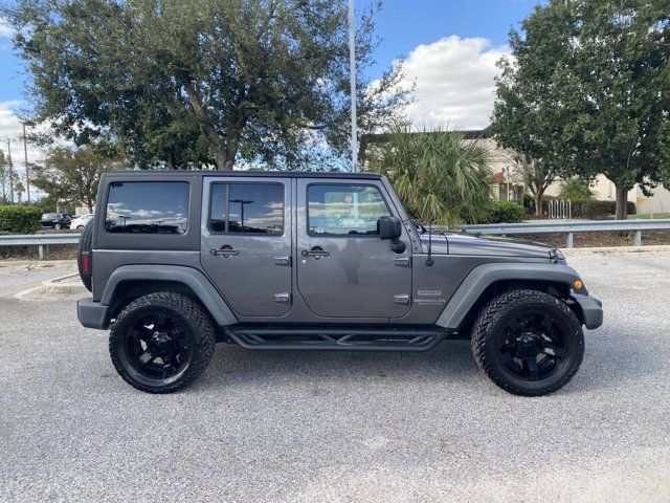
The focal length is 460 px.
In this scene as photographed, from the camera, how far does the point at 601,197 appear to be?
40062 millimetres

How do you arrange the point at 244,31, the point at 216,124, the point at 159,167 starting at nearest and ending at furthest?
the point at 244,31, the point at 216,124, the point at 159,167

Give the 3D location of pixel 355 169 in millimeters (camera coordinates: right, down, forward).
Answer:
(470, -1892, 10656)

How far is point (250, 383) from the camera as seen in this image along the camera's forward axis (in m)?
4.13

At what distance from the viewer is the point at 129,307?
3904 millimetres

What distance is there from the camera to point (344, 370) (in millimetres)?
4410

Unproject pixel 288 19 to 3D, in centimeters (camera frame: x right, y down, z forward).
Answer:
(-107, -535, 1067)

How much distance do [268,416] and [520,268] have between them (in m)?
2.35

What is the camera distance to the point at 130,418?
3.48 metres

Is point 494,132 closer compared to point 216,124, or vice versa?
point 216,124

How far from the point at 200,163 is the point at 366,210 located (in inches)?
518

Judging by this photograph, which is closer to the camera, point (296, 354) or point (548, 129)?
point (296, 354)

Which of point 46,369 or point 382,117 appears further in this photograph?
point 382,117

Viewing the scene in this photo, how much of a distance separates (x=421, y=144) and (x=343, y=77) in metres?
3.30

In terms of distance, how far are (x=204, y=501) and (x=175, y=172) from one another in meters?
2.69

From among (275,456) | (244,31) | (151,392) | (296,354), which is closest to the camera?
(275,456)

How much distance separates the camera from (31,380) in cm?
426

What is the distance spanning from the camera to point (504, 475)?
2.71m

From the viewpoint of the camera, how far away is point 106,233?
158 inches

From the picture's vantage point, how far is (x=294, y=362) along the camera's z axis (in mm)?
4641

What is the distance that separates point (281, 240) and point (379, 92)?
10.5m

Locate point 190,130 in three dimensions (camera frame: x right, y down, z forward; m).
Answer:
(-3.85, -3.21, 12.28)

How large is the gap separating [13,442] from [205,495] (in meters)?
1.59
